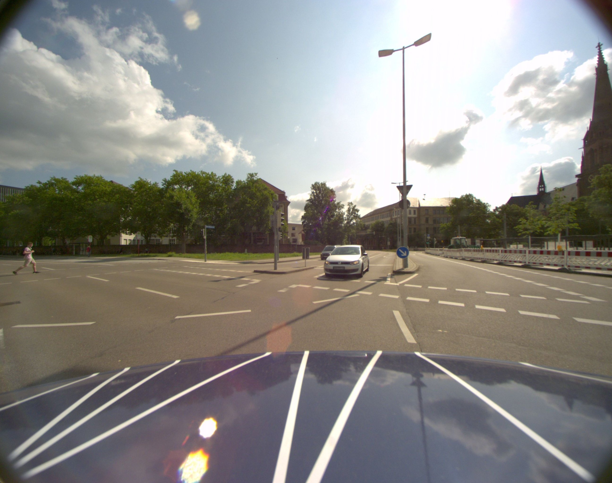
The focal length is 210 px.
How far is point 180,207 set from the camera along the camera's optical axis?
30291 millimetres

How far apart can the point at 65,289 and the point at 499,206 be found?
105091mm

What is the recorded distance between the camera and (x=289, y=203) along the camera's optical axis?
66232 millimetres

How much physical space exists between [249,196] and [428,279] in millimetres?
44020

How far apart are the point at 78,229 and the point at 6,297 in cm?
5068

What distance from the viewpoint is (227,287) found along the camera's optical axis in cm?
810

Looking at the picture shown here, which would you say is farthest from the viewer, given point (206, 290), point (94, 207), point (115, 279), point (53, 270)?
point (94, 207)

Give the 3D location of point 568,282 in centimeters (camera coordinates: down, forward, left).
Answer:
(153, 857, -1043)

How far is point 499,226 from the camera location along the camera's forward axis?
7123 centimetres

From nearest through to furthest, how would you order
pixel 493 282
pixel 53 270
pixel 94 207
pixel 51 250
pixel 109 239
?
pixel 493 282
pixel 53 270
pixel 94 207
pixel 51 250
pixel 109 239

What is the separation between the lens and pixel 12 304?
21.1ft

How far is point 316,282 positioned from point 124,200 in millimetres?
52230

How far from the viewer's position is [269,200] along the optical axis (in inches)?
2151

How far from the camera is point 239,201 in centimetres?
5311

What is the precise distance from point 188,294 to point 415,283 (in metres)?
8.13

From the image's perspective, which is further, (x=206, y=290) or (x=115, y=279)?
(x=115, y=279)

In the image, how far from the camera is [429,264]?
15.8 meters

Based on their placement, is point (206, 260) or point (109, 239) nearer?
point (206, 260)

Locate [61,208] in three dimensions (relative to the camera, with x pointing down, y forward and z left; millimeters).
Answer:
(-7167, 43944, 50320)

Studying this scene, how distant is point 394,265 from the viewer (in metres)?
15.7

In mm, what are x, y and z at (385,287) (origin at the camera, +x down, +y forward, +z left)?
(1528, 7594, -2756)

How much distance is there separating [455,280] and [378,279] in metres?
3.09

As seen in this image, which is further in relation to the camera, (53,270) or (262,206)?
(262,206)
